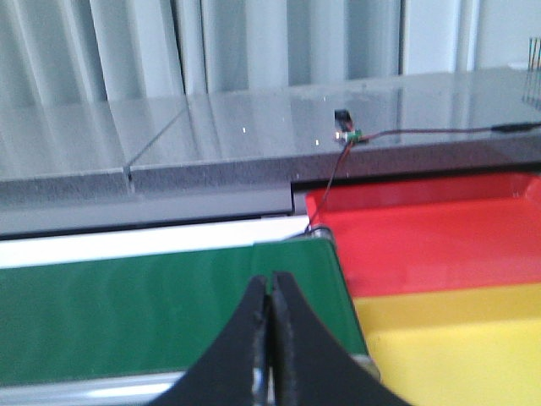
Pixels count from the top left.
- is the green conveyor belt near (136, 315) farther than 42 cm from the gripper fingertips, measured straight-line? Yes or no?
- no
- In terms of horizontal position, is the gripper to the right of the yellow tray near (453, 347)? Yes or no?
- no
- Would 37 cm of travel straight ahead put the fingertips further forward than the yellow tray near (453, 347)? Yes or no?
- yes
